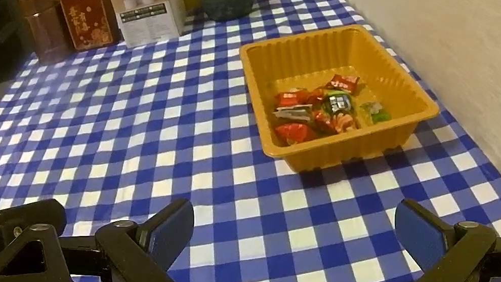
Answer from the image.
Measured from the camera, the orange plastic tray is 63.3 centimetres away.
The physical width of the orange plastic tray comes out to 21.7 centimetres.
